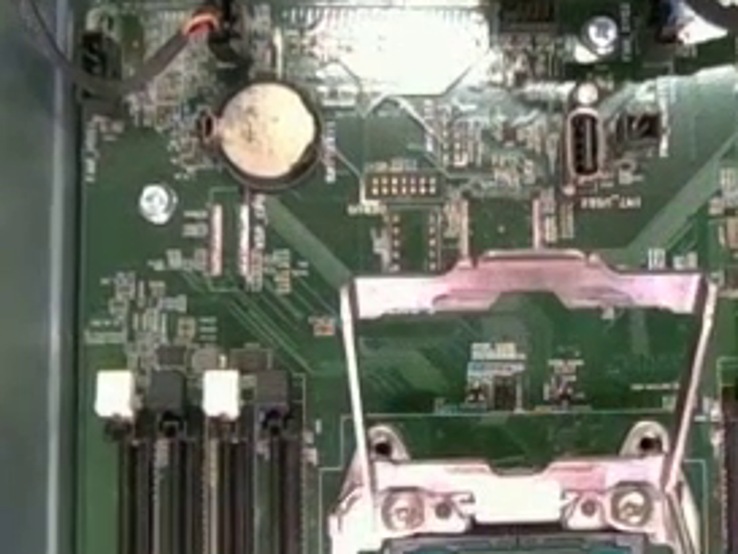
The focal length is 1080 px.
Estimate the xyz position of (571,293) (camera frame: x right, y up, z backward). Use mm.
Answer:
(43, -3, -223)

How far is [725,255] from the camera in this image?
0.222 meters

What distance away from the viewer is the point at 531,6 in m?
0.227

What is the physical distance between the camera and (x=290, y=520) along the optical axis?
8.67 inches

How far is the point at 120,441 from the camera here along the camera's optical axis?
221 mm

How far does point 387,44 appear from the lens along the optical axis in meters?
0.232

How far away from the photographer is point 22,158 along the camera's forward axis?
8.31 inches

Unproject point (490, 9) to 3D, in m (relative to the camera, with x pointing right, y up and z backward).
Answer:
(0.027, 0.058, -0.231)

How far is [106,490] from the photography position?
0.225 m

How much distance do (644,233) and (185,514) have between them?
4.38 inches

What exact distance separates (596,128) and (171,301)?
3.73 inches

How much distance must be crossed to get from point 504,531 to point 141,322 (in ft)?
0.284

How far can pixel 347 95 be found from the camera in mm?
232

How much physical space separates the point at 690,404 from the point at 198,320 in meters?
0.104

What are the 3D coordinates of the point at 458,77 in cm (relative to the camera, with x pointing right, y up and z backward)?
(1.9, 4.3, -23.1)

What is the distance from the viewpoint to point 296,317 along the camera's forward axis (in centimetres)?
22.7

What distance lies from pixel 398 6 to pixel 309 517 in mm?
110

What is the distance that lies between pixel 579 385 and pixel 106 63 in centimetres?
11.8
